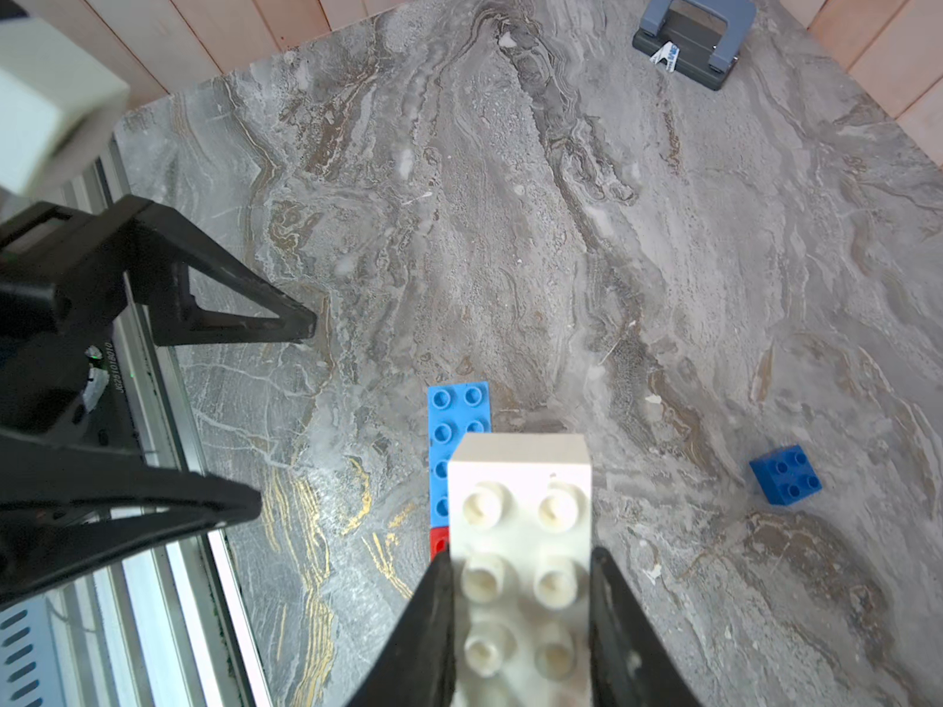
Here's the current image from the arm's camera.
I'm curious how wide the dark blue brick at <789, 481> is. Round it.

About 4 cm

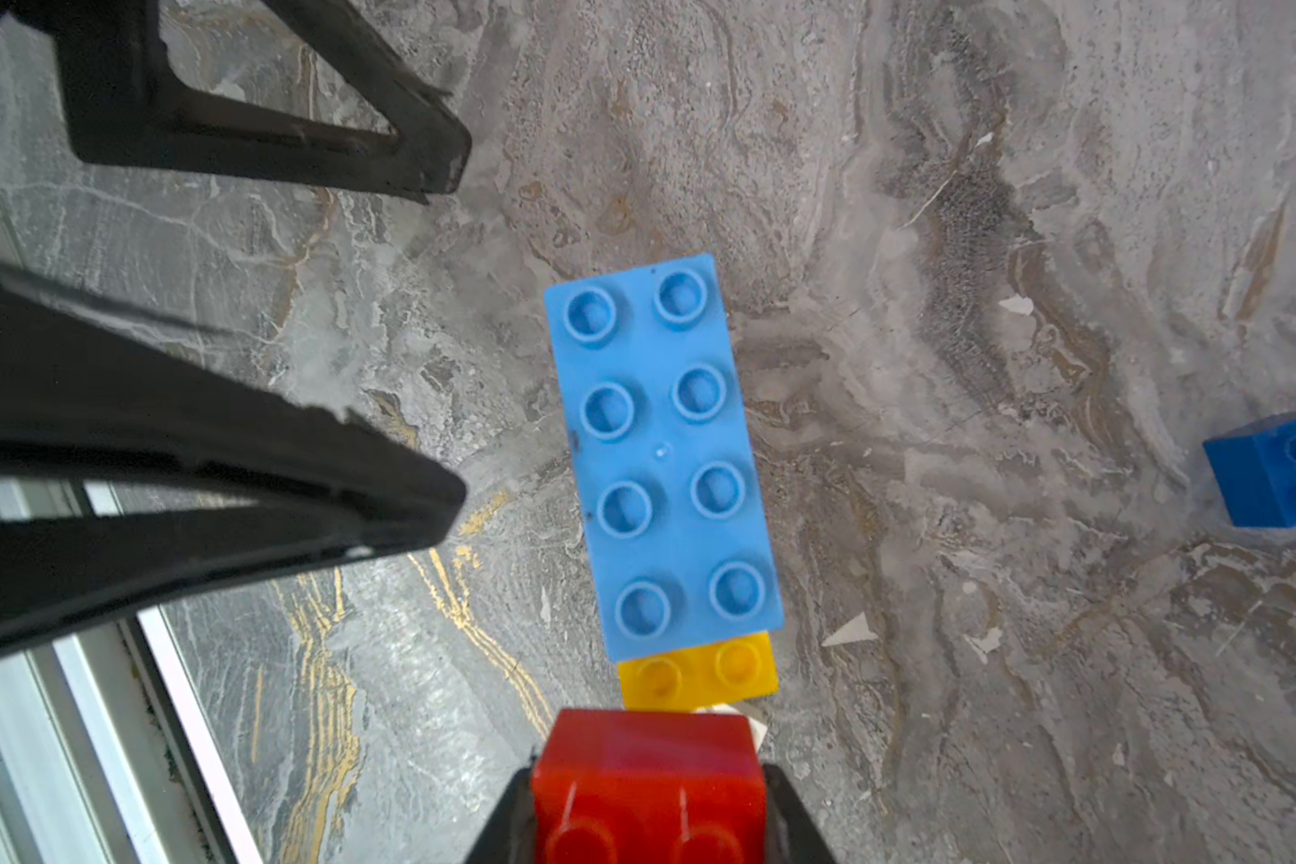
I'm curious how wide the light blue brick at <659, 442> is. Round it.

About 3 cm

